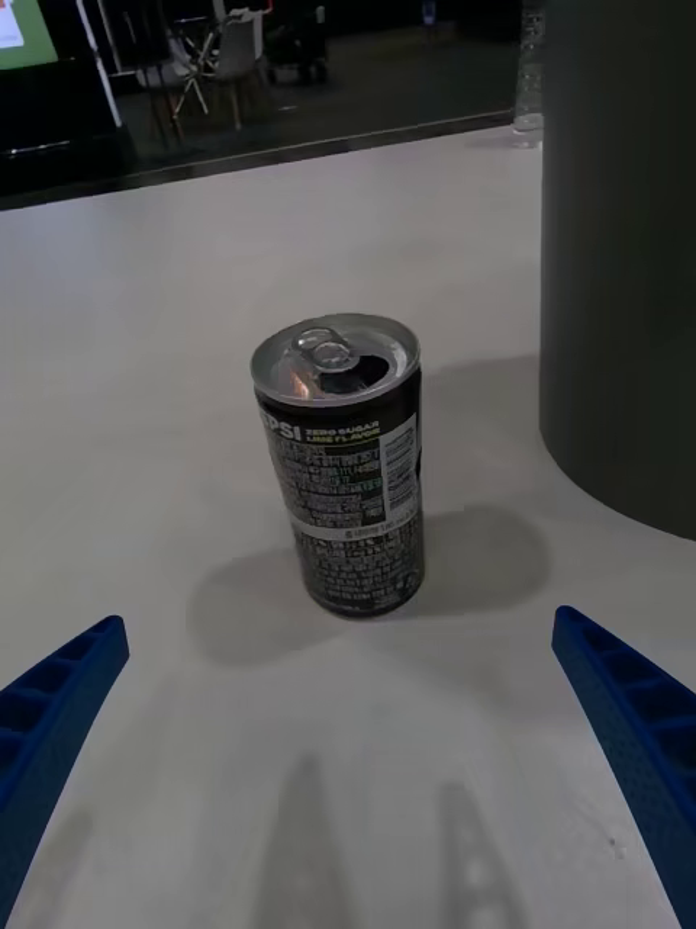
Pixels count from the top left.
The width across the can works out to 4.8 cm.
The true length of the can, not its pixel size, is 11.4 cm.
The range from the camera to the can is 17.3 cm.
